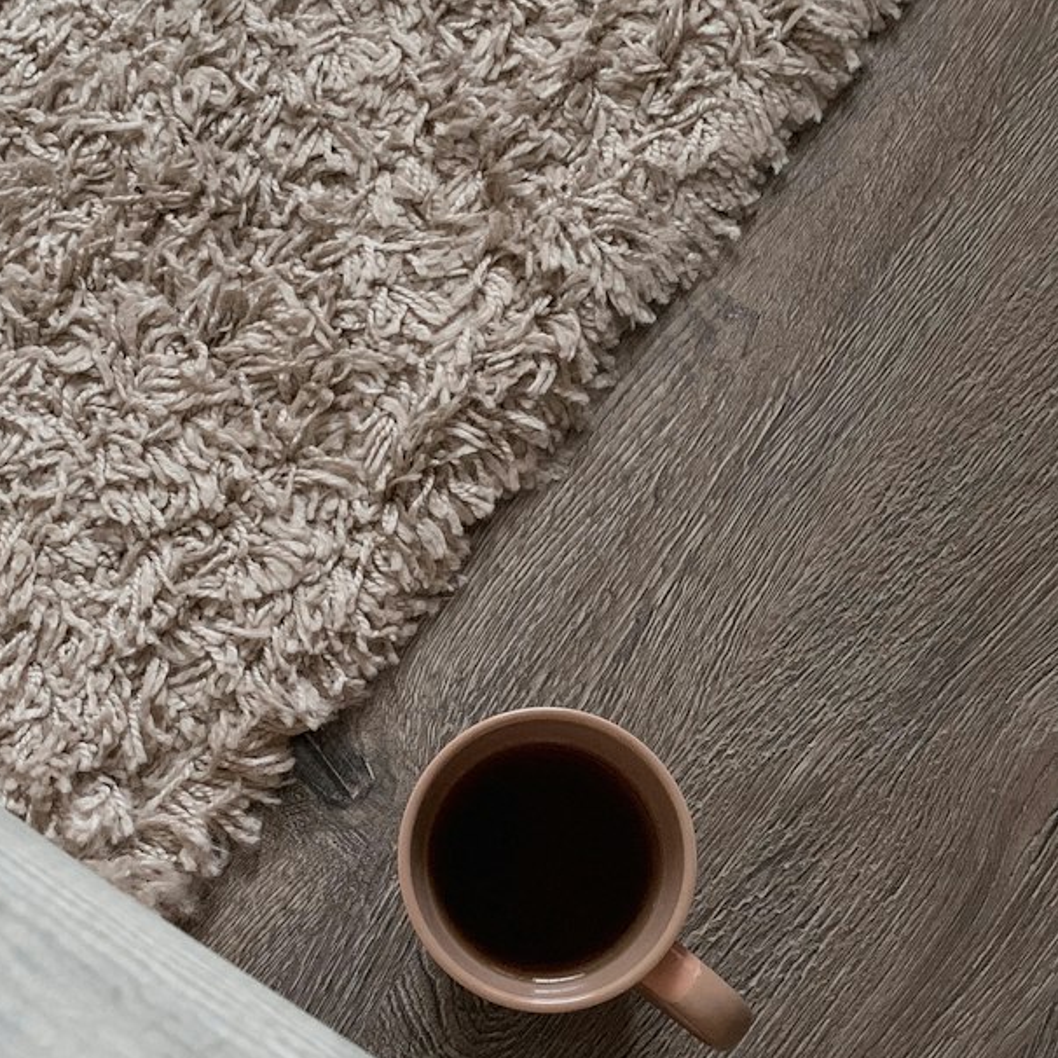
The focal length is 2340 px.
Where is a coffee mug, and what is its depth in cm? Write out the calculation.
Position in the image: (559, 872)
Edges: (439, 753), (737, 1041)
Size in the image = √((737 - 439)² + (1041 - 753)²) = 414 px
Physical size ≈ 12.2 cm
Depth = focal length · physical size / size in the image = 2340 · 12.2 / 414 = 69.0 cm
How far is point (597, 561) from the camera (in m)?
0.75
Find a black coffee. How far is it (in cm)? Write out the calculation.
Position in the image: (542, 858)
Edges: (428, 852), (657, 859)
Size in the image = √((657 - 428)² + (859 - 852)²) = 229 px
Physical size ≈ 6.7 cm
Depth = focal length · physical size / size in the image = 2340 · 6.7 / 229 = 68.5 cm
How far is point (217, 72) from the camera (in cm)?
75.6
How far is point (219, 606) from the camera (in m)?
0.74
